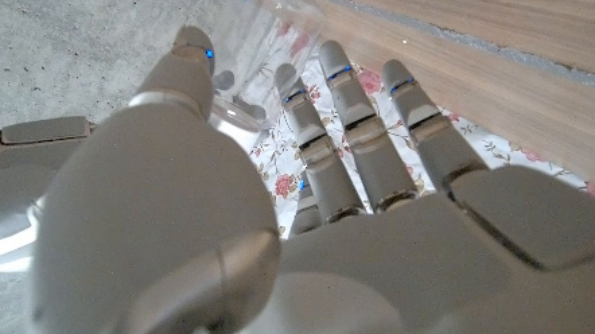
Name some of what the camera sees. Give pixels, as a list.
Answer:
- bottle [257,31]

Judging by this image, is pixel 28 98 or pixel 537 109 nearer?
pixel 537 109

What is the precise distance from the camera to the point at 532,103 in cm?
27.1

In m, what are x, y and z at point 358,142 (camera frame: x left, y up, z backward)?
(-0.025, 0.010, -0.124)

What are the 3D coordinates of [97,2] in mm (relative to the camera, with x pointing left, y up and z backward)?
(417, 317, -584)

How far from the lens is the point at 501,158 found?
442mm

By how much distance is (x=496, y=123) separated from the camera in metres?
0.40

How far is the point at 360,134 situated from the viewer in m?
0.12

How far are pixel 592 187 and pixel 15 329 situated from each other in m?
1.36

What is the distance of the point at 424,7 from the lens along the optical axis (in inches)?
9.08

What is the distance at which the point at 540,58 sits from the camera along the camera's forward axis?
0.20 meters

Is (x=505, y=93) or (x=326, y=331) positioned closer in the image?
(x=326, y=331)

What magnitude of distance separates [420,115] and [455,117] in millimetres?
424

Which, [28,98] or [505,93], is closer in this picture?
[505,93]

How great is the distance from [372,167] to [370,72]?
528mm

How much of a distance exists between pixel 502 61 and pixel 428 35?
0.06 m

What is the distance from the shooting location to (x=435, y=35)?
0.26m

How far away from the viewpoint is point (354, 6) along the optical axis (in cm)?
31.5
